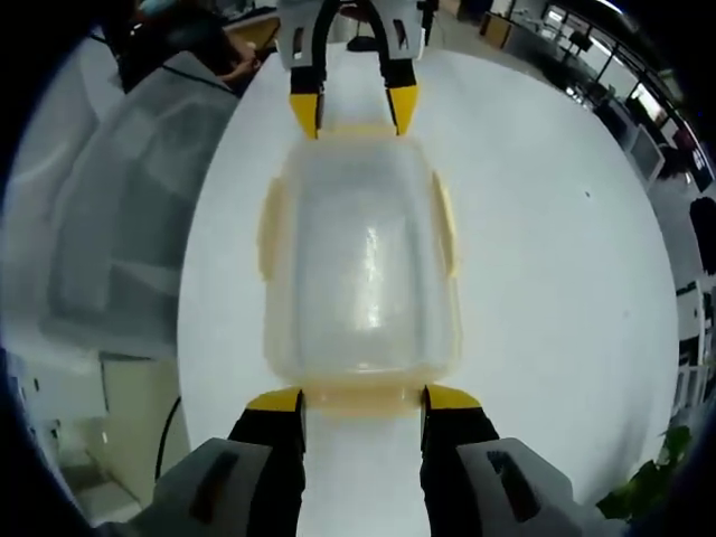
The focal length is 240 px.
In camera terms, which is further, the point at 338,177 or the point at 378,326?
the point at 338,177

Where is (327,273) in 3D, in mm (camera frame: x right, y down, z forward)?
(-29, -1, 200)

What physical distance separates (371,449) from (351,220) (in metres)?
0.205

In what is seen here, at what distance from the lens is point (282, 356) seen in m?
0.183

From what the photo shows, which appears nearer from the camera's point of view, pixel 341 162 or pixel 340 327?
pixel 340 327

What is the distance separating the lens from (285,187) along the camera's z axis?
0.756 ft

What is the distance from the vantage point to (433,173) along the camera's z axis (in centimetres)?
23.7

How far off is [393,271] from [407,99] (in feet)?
0.463

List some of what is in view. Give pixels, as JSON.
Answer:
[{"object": "grey mesh chair", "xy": [124, 213]}, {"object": "clear plastic food container", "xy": [365, 269]}]

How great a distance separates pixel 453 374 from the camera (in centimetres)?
18.0

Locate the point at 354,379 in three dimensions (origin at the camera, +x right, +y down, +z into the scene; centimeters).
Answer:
(-0.6, 8.3, 17.6)

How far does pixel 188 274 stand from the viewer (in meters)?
0.204

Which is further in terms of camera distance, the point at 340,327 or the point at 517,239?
the point at 517,239

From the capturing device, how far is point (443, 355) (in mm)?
184

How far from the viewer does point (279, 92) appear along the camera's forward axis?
296 mm

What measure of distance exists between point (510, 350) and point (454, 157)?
0.226 metres

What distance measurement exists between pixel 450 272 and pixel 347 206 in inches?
4.49

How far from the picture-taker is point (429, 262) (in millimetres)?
205
